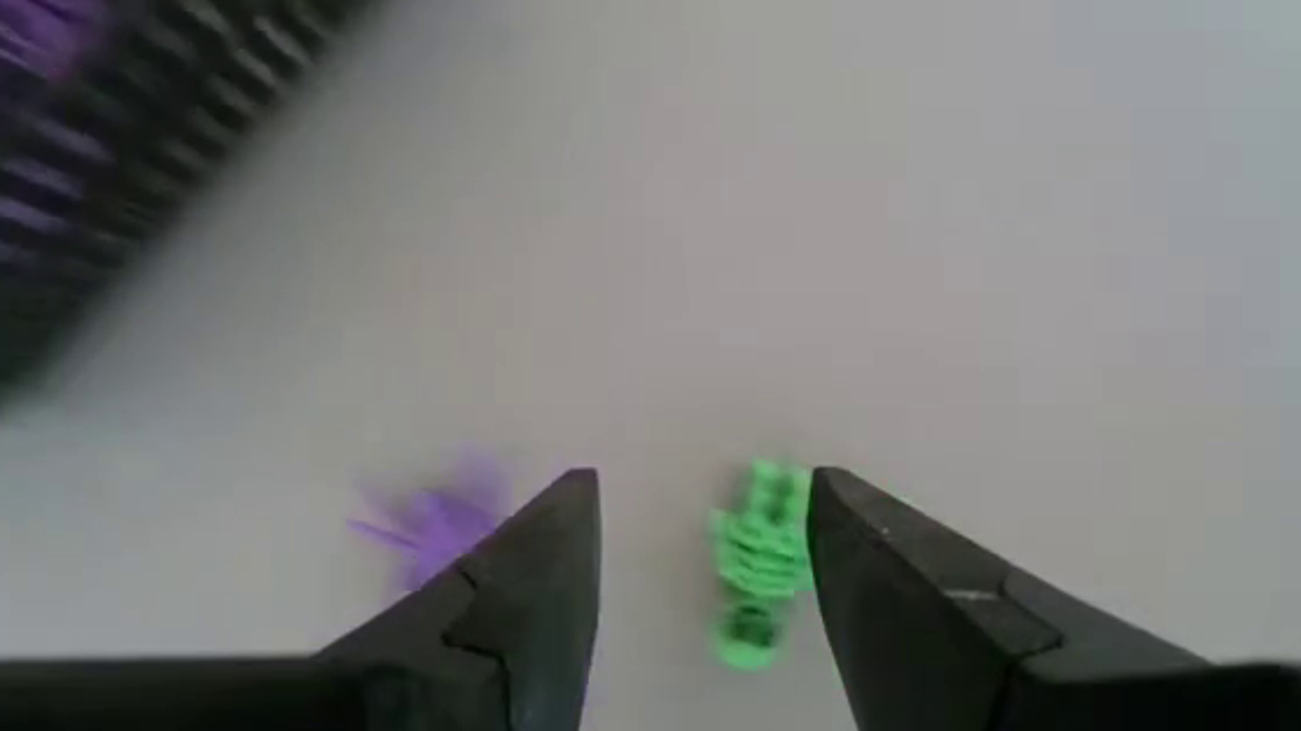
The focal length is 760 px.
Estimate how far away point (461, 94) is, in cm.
16.1
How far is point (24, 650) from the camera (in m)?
0.154
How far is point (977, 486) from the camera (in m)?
0.145
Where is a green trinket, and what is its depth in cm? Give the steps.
Location: (757, 561)
Edge pixels: (758, 461), (762, 664)
Apparent size = √((762 - 758)² + (664 - 461)²) = 203 px
True size ≈ 3.8 cm
Distance from the camera = focal length × true size / apparent size = 760 × 3.8 / 203 = 14.2 cm
